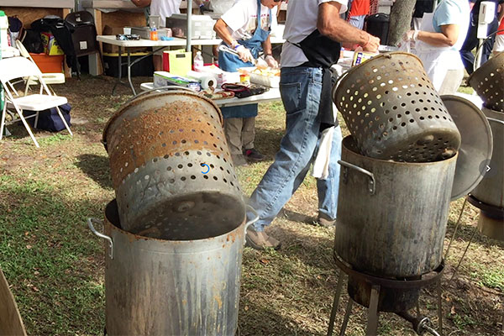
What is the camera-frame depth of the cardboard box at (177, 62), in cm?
543.0
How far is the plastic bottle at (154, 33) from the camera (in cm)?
852.3
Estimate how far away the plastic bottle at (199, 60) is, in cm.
573.4
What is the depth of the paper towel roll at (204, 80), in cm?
521.1
